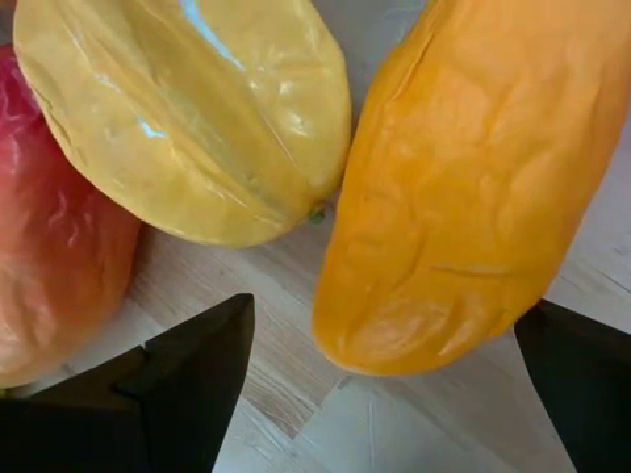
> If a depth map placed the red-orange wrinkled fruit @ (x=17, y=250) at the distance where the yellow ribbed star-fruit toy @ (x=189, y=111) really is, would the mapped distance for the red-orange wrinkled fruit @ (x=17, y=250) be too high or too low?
too low
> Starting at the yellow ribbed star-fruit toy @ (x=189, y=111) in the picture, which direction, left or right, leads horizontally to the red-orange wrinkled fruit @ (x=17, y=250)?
left
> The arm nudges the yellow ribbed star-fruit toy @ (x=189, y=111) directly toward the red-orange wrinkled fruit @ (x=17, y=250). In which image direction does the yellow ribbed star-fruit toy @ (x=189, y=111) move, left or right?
left
